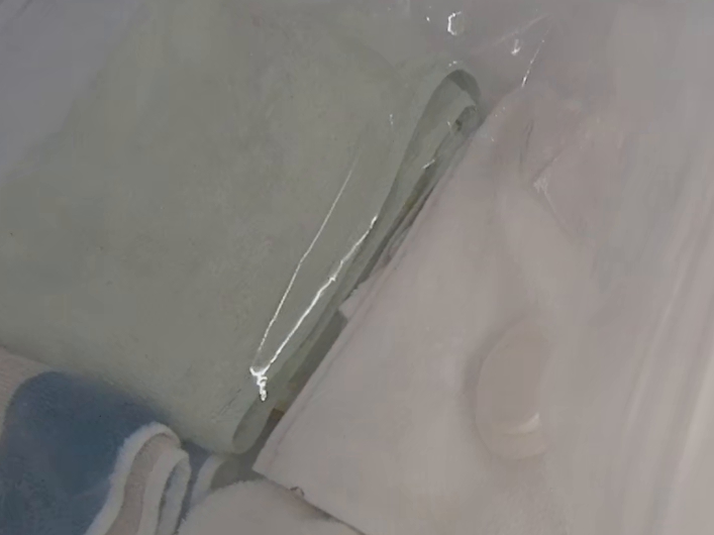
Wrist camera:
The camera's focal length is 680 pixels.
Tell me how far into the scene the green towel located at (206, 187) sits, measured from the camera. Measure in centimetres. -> 37
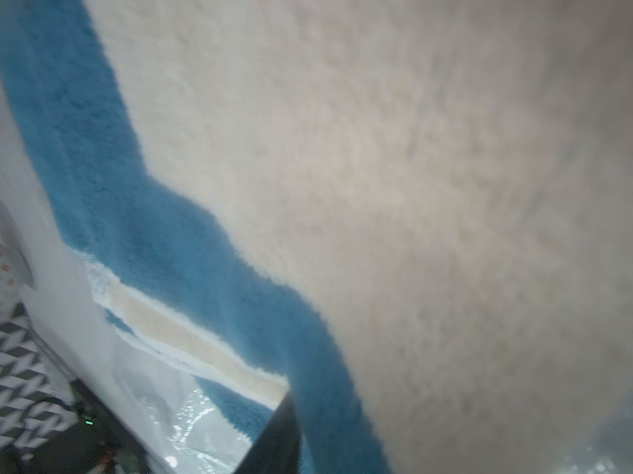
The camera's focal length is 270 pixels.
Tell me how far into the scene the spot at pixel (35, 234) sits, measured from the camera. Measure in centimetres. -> 29
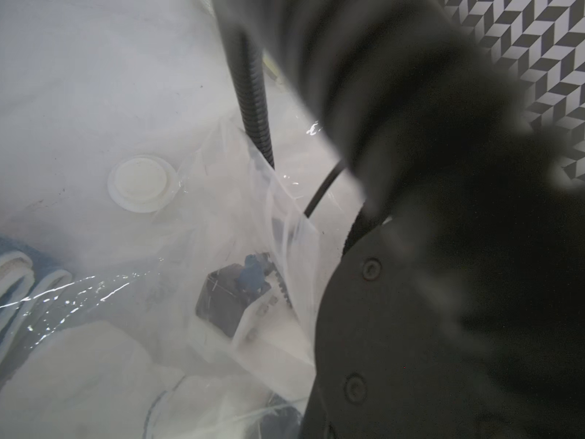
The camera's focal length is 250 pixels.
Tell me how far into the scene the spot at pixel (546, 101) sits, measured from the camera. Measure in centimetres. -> 36
